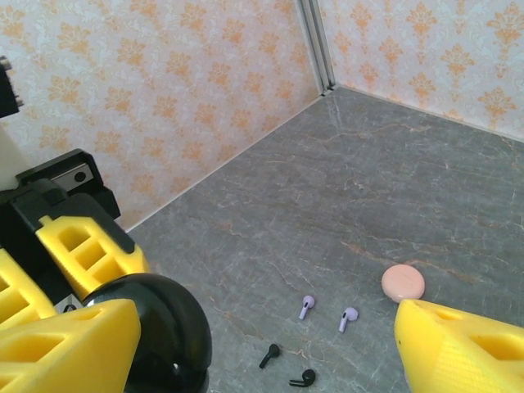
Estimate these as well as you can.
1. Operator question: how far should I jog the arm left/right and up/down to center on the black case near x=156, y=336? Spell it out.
three centimetres to the left; one centimetre down
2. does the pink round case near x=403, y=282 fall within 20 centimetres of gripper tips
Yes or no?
no
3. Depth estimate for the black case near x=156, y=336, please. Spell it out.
ten centimetres
